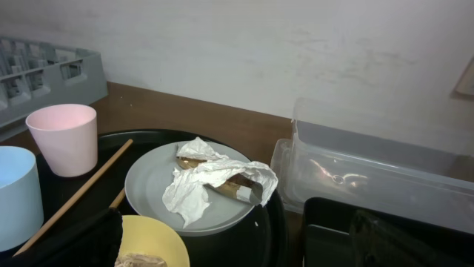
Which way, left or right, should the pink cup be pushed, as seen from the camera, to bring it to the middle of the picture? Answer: right
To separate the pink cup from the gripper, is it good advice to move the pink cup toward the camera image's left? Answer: yes
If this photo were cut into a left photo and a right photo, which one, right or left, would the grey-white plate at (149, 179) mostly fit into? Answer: left
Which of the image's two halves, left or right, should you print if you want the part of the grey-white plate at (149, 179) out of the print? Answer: right
